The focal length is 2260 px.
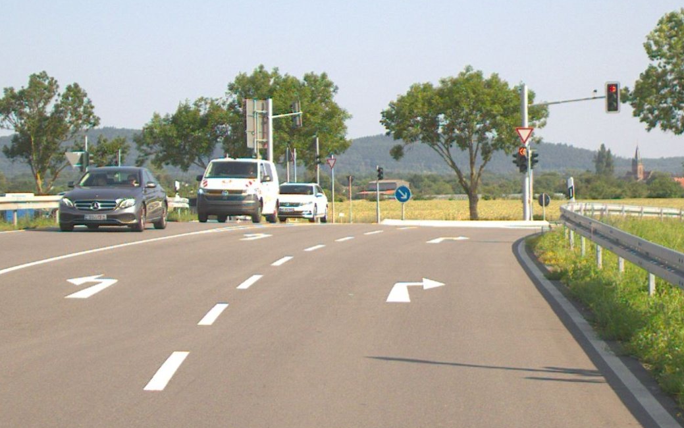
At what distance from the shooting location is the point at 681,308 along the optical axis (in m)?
20.5

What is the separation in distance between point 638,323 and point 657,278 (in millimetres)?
4928

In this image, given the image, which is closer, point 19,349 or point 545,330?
point 19,349

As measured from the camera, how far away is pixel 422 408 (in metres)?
14.2

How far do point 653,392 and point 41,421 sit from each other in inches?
175

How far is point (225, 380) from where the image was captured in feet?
52.3

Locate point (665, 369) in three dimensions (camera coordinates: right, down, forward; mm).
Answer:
(2406, 1148, 16772)

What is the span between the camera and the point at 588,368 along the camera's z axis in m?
17.1

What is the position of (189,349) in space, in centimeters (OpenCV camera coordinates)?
(-123, 109, 1830)

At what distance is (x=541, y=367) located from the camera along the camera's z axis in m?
17.1

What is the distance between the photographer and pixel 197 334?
779 inches

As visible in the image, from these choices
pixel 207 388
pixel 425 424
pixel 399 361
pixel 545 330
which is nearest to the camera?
pixel 425 424

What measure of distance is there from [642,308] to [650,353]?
3.30 metres

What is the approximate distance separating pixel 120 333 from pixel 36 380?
162 inches

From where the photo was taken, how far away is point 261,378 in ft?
52.4

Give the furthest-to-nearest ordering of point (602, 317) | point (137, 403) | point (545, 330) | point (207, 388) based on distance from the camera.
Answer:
point (602, 317) → point (545, 330) → point (207, 388) → point (137, 403)

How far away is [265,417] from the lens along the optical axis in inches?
535

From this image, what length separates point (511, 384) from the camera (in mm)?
15765

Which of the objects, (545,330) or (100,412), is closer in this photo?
(100,412)

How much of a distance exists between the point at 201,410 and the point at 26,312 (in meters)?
8.57

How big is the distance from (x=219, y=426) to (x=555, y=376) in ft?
13.2

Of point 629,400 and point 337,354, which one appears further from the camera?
point 337,354

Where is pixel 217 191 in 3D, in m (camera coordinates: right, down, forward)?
(-3.71, -0.65, 67.38)
